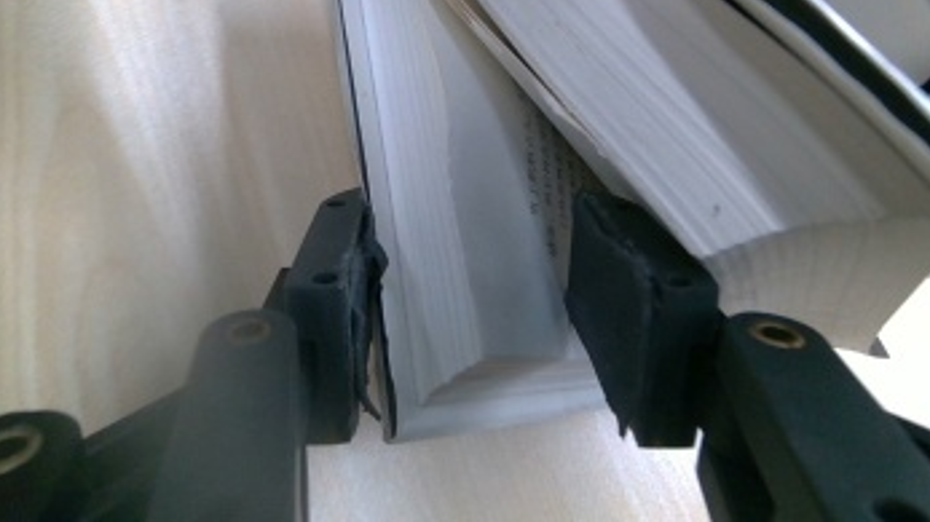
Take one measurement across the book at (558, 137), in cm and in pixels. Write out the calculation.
True size ≈ 7.3 cm
Edges: (363, 161), (911, 94)
Size in pixels = √((911 - 363)² + (161 - 94)²) = 552 px
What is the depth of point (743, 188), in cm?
8.2
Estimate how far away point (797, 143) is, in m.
0.080
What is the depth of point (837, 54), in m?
0.072
